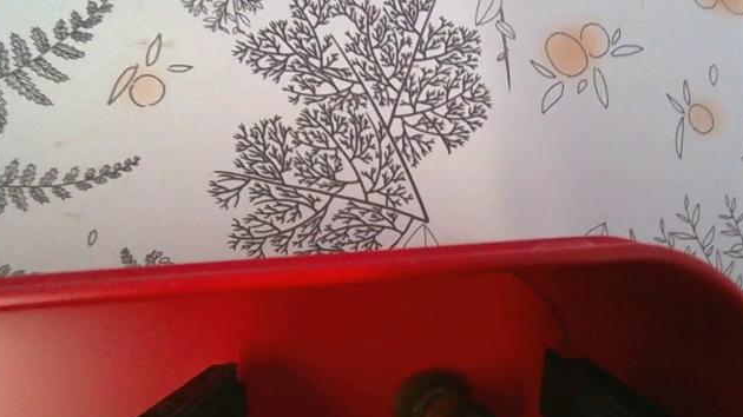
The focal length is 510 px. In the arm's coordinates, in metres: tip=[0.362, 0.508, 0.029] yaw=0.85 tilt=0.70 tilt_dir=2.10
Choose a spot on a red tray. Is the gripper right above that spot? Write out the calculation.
Red tray: at (35, 357)
Spot straight below the gripper: (391, 384)
Gap right in the picture ≈ -0.068 m
Gap up in the picture ≈ 0.007 m
Picture right, in the arm's axes = (cos(yaw), sin(yaw)) = (cos(0.85), sin(0.85)) = (0.660, 0.751)
Picture up, in the arm's axes = (-sin(yaw), cos(yaw)) = (-0.751, 0.660)
Move = gap right * picture right + gap up * picture up = -0.068 * (0.660, 0.751) + 0.007 * (-0.751, 0.660) = (-0.050, -0.046) m
Target = tip + move = (0.362, 0.508) + (-0.050, -0.046) = (0.312, 0.462) m
Distance to move = sqrt((-0.050)^2 + (-0.046)^2) = 0.068 m
Lined up (within 0.02 m)? 0.068 >= 0.02, so no
